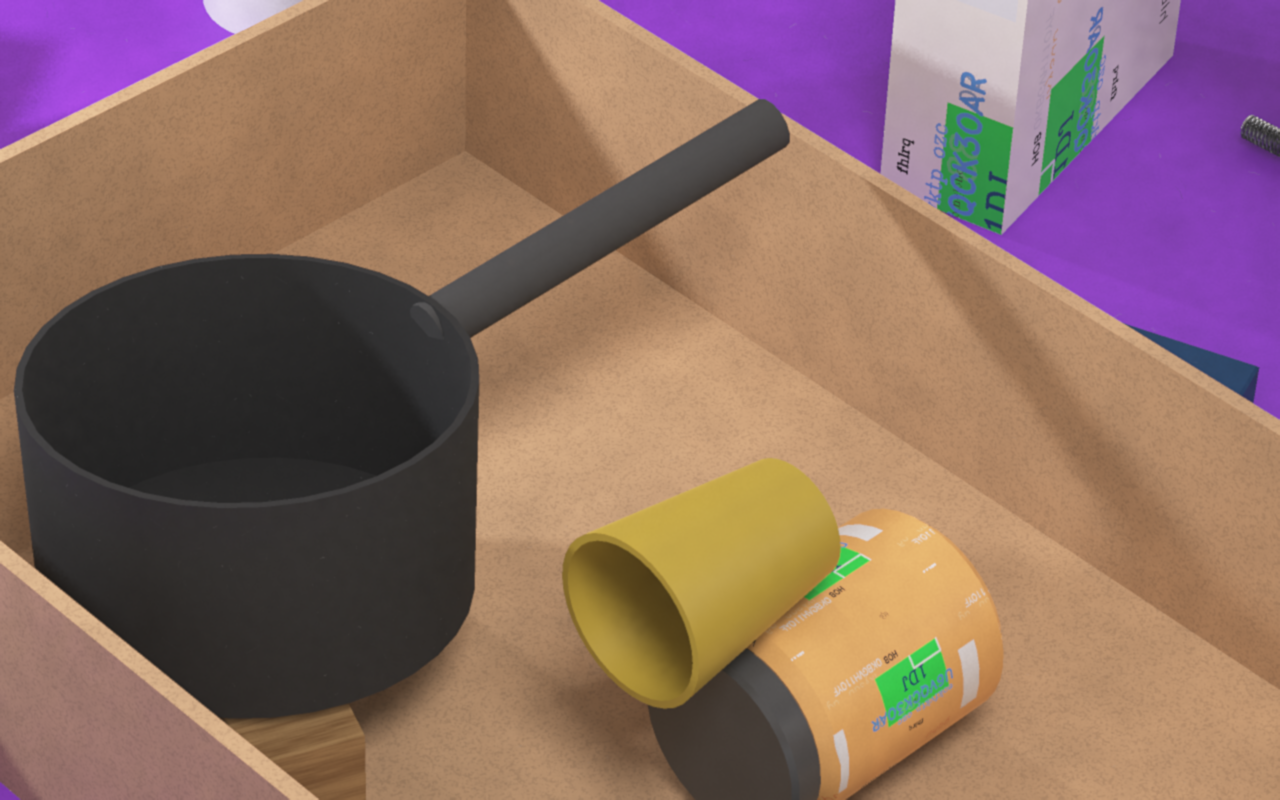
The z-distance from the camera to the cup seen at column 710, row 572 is 141 centimeters.
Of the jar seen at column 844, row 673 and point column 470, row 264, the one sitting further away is point column 470, row 264.
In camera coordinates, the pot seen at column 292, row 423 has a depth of 159 centimeters.
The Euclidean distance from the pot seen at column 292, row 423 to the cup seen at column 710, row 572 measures 25 centimeters.
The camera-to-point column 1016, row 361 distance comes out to 160 centimeters.
